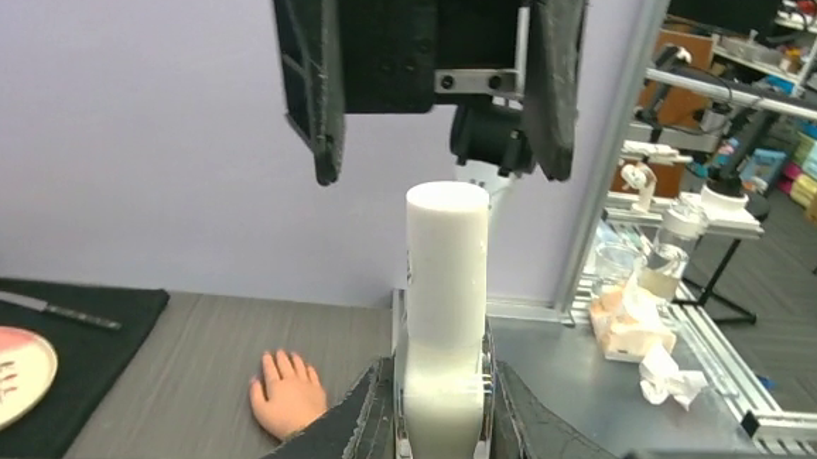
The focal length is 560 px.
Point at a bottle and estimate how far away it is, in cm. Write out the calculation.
Position in the image: (683, 225)
Edge pixels: (655, 241), (689, 257)
Size in pixels = sqrt((689 - 655)**2 + (257 - 241)**2) = 38 px
Physical size ~ 6.2 cm
Distance = focal length * physical size / size in pixels = 560 * 6.2 / 38 = 91.4 cm
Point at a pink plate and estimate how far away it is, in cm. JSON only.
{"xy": [26, 355], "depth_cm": 66.5}
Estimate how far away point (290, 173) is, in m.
0.809
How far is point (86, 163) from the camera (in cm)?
77.9
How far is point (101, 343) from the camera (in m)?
0.710
